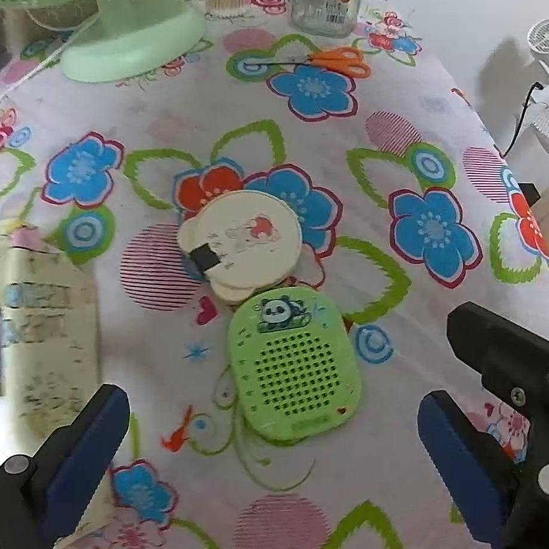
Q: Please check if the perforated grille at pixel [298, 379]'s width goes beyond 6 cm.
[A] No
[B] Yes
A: A
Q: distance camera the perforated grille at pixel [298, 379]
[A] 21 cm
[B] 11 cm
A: A
